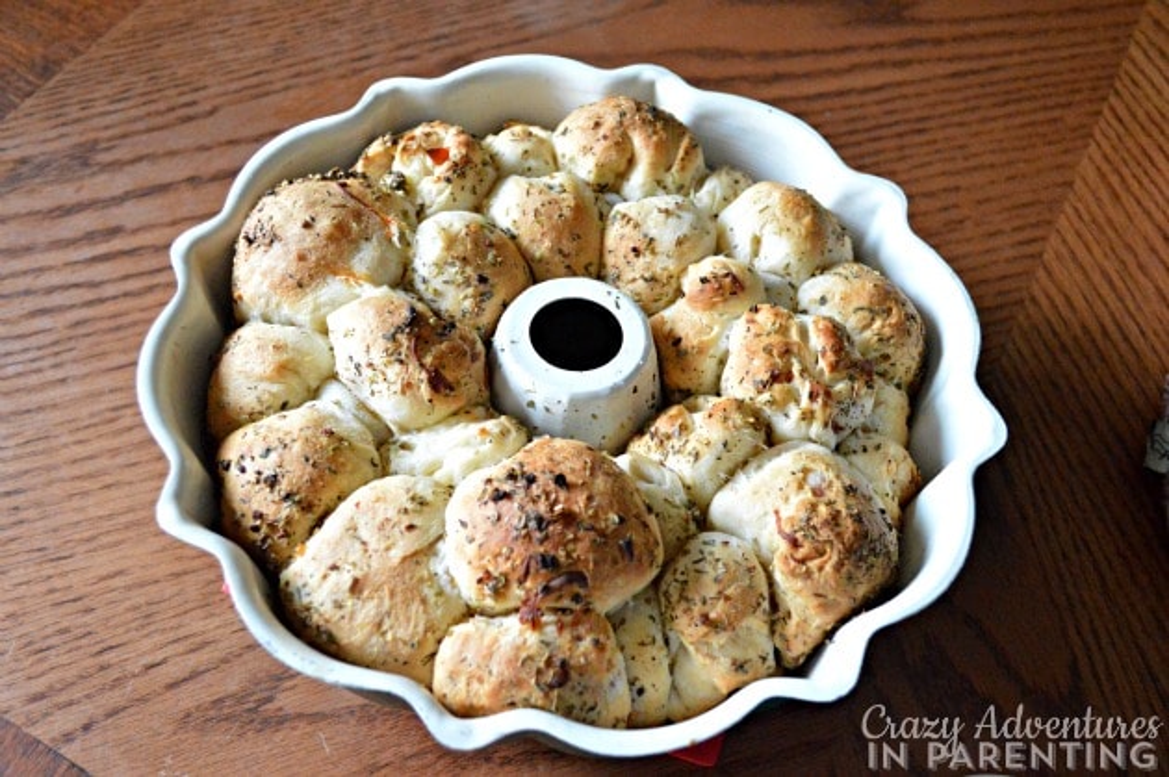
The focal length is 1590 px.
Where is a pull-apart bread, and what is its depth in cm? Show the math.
Location: (563, 514)
Edges: (212, 364), (919, 475)
Apparent size = √((919 − 212)² + (475 − 364)²) = 716 px
Real size ≈ 21.3 cm
Depth = focal length × real size / apparent size = 1590 × 21.3 / 716 = 47.3 cm
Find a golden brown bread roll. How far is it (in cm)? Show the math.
Location: (809, 538)
Edges: (778, 445), (837, 624)
Apparent size = √((837 − 778)² + (624 − 445)²) = 188 px
Real size ≈ 5.4 cm
Depth = focal length × real size / apparent size = 1590 × 5.4 / 188 = 45.7 cm
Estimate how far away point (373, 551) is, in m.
0.446
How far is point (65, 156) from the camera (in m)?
0.620
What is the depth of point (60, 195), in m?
0.609
